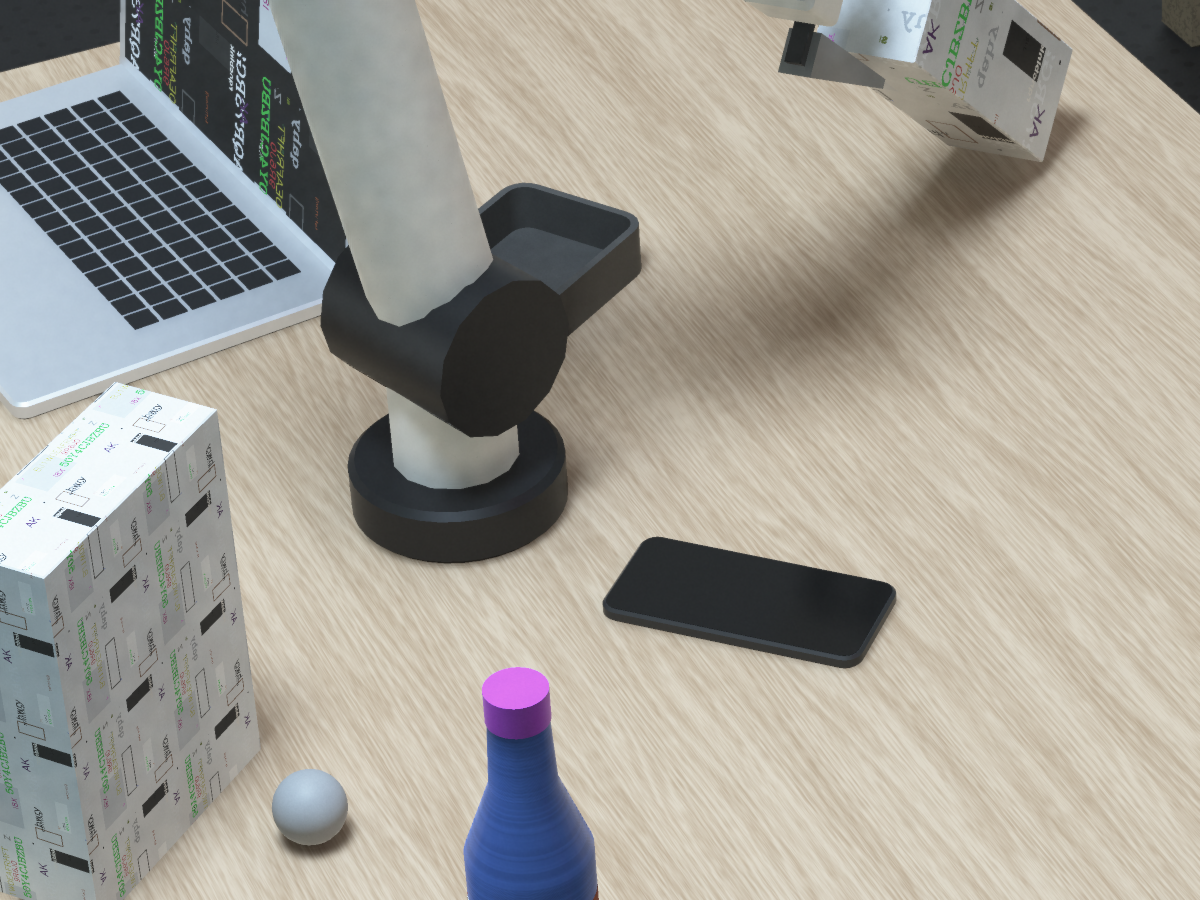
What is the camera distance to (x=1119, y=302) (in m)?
2.536

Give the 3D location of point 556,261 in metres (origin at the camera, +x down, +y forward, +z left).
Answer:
(-0.115, 2.601, 0.026)

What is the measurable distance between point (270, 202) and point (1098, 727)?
0.701m

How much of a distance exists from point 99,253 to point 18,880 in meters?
0.587

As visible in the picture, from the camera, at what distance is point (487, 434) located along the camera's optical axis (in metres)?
2.321

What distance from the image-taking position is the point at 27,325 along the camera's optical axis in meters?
2.559

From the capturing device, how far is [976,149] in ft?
8.748

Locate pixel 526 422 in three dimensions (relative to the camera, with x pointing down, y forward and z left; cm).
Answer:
(-1.5, 240.6, 4.1)

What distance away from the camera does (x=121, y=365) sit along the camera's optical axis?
251.8cm

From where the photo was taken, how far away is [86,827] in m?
2.093

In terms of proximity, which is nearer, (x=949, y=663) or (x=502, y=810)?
(x=502, y=810)

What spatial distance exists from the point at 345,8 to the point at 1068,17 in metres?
0.803

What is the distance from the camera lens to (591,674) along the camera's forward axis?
7.455ft

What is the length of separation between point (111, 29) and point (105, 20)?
0.023 metres

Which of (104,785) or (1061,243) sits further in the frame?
(1061,243)

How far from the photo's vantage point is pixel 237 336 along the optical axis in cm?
254.5

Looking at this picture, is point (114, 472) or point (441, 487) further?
point (441, 487)
